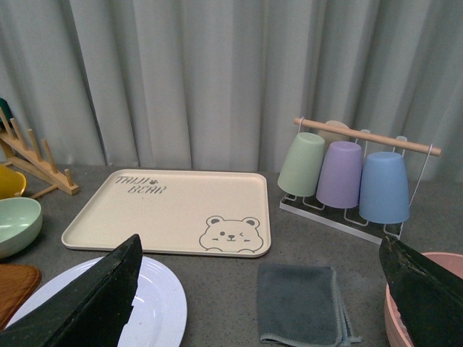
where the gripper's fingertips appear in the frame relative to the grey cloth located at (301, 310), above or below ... above
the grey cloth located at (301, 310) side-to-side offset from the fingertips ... 0.088 m right
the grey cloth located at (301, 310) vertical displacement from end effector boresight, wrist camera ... 0.292 m down
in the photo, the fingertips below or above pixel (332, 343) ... above
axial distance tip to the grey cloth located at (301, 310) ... 0.177 m
